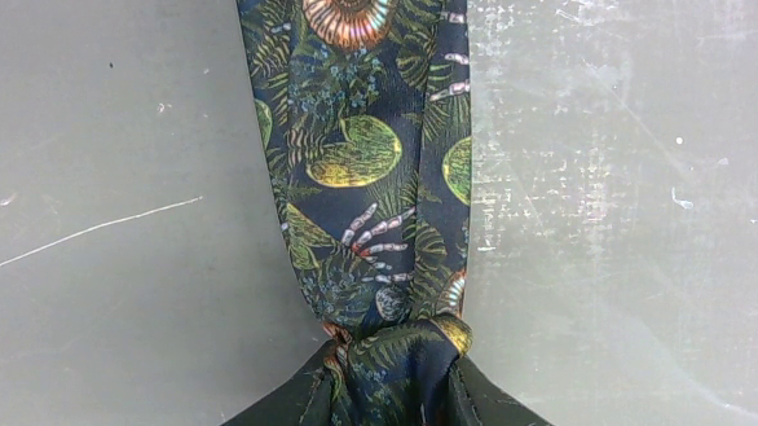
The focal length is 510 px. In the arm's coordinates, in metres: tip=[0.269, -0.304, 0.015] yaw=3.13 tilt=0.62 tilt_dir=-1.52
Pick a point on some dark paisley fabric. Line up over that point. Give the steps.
Dark paisley fabric: at (357, 60)
Where the gripper would land: (391, 353)
Offset right in the image ≈ -0.007 m
Offset up in the image ≈ 0.079 m
Image right, in the arm's axes = (cos(yaw), sin(yaw)) = (cos(3.13), sin(3.13)) = (-1.000, 0.012)
Image up, in the arm's axes = (-sin(yaw), cos(yaw)) = (-0.012, -1.000)
Move = offset right × image right + offset up × image up = -0.007 × (-1.000, 0.012) + 0.079 × (-0.012, -1.000) = (0.006, -0.079) m
New position = tip + move = (0.269, -0.304) + (0.006, -0.079) = (0.275, -0.383) m
Length of the move = √(0.006² + (-0.079)²) = 0.079 m
Lined up already (within 0.02 m)? 0.079 ≥ 0.02, so no
